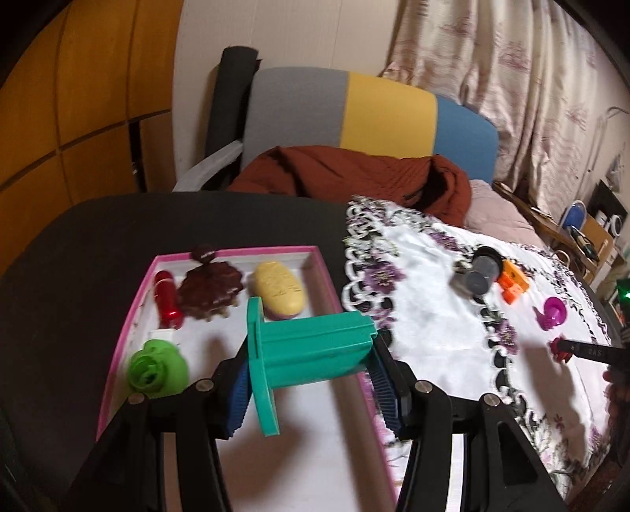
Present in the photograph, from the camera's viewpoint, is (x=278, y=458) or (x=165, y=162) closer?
(x=278, y=458)

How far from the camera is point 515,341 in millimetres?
225

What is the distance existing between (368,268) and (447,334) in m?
0.13

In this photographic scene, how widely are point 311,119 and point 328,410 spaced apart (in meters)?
0.93

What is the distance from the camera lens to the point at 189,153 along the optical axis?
43.76 inches

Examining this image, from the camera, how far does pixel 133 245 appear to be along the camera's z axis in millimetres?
291

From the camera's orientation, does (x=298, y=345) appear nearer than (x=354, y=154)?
Yes

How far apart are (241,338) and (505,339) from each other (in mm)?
310

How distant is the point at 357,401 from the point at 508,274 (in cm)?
39.0

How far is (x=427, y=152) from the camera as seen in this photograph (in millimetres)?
817

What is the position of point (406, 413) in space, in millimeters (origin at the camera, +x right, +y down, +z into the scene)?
(31, 46, 67)

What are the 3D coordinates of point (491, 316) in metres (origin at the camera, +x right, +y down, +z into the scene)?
(0.237, 0.054, 0.255)

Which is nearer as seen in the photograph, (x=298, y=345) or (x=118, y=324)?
(x=298, y=345)

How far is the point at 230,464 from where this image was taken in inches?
4.80

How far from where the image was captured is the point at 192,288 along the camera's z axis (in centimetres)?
20.3

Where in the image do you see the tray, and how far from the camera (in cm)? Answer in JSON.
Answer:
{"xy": [130, 315], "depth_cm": 17.4}

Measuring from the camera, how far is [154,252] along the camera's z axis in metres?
0.28

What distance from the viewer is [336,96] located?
0.74 metres
